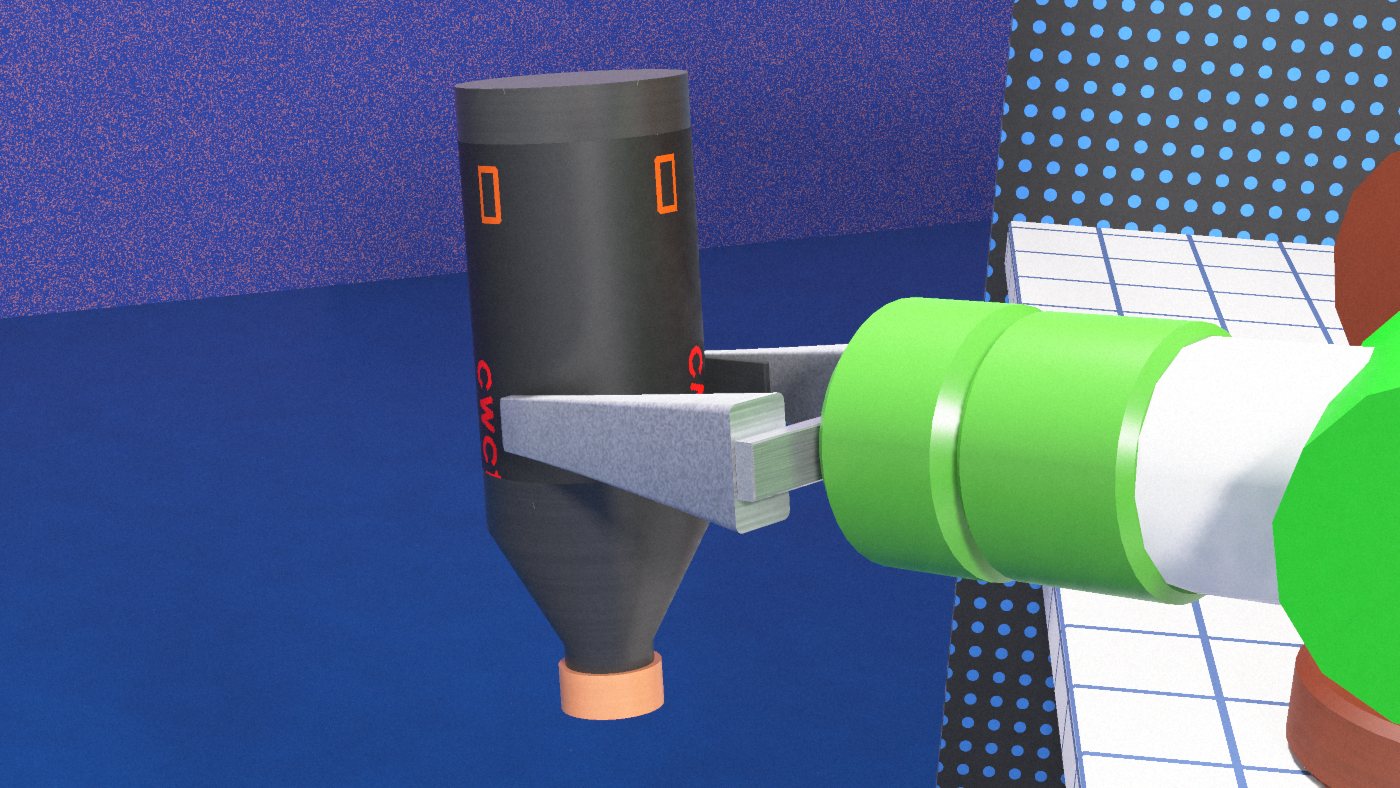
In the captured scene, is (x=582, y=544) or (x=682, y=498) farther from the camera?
(x=582, y=544)

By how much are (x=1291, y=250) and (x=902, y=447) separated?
103.3 centimetres

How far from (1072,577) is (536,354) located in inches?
6.74

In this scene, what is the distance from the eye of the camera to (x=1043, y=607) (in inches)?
67.01

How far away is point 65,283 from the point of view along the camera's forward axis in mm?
3511

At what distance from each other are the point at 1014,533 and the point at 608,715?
174 millimetres

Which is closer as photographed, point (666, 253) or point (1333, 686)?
point (666, 253)

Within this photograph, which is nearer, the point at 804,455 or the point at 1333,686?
the point at 804,455

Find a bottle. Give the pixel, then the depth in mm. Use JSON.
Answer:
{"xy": [584, 325], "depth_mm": 695}

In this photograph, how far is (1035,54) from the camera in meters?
1.59

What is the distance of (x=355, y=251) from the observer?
3720mm

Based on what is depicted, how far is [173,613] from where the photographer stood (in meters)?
2.60

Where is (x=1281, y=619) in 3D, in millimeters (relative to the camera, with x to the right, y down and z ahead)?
(235, 91, 1037)

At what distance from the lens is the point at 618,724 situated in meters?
2.42

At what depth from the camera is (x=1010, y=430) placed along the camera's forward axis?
0.60 metres

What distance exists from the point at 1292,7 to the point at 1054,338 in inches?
40.28

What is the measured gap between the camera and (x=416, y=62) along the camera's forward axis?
3677 millimetres

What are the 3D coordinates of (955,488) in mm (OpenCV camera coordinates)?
(61, 23, 612)
